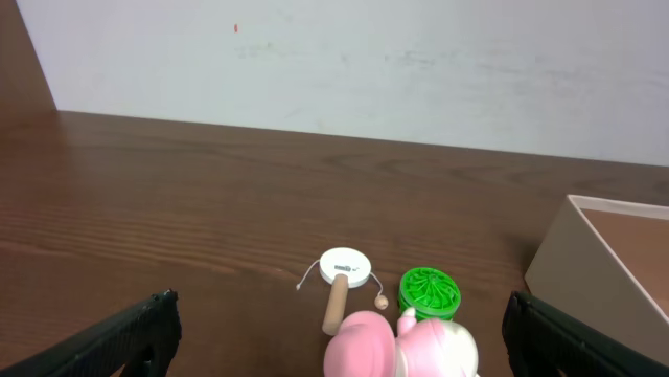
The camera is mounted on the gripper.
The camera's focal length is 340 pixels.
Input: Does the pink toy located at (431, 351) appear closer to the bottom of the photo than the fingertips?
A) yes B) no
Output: A
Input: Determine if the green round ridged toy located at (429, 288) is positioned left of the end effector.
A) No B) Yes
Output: A
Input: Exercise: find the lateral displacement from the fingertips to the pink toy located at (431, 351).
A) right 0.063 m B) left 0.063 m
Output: A
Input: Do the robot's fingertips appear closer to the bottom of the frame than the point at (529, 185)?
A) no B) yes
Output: B
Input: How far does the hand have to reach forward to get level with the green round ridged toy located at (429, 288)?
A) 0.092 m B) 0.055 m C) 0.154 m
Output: C
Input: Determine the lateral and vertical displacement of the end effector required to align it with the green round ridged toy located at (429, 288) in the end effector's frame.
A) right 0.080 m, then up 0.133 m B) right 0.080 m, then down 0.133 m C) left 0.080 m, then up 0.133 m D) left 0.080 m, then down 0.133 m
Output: B
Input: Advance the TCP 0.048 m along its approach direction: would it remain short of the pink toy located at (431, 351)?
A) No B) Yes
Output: B
